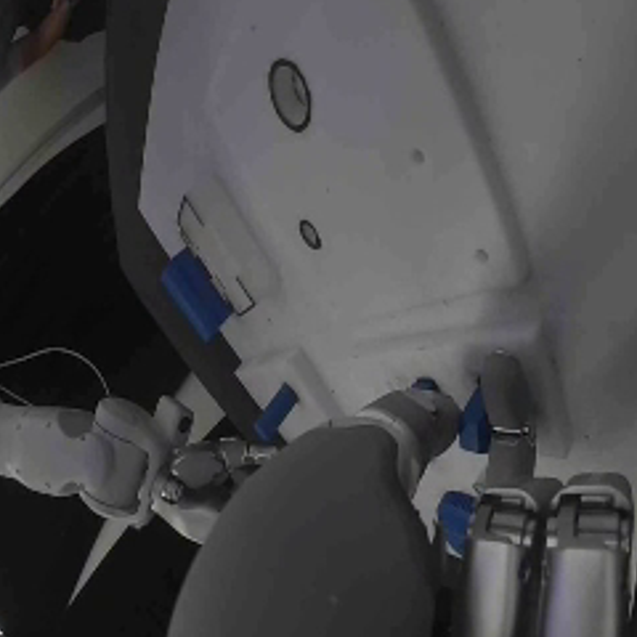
Can you tell if the point at (471, 311) is closer to the camera than the point at (362, 394)? Reply YES or NO.
YES.
Is the point at (298, 425) nearer to the camera than the point at (492, 306), or the other way round?
The point at (492, 306).
Of the point at (590, 78) and the point at (349, 171), which is a longer way from the camera?
The point at (349, 171).
Calculate the distance from the point at (298, 425) to the point at (362, 394).
Approximately 5.2in.
What's the z-distance of the point at (529, 96) from the camera?
Approximately 3.1in.
